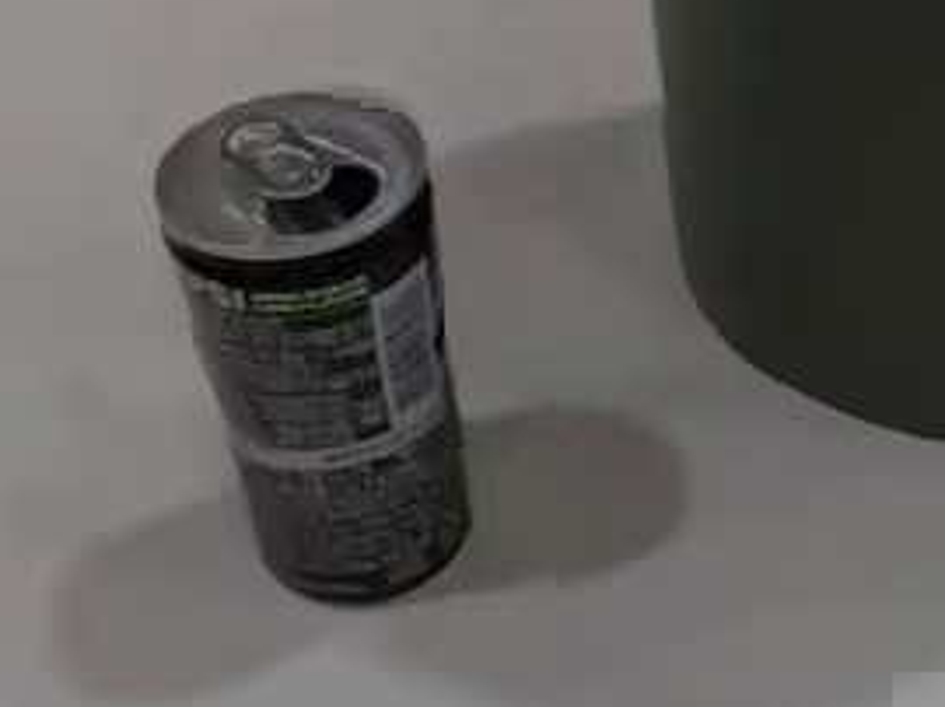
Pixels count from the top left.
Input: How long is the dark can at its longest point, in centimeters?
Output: 11.3 centimetres
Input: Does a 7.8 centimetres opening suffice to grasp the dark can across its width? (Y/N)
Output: Y
